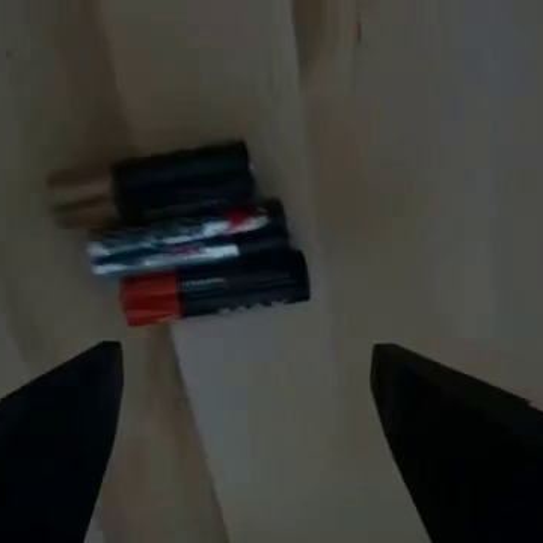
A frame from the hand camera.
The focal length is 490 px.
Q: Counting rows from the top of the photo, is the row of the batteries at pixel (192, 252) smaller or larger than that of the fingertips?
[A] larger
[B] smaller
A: B
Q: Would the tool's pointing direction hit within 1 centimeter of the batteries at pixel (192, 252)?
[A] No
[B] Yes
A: A
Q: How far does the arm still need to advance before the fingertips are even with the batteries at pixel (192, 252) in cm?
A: 0.9 centimeters
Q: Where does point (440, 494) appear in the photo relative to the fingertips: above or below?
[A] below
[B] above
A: A
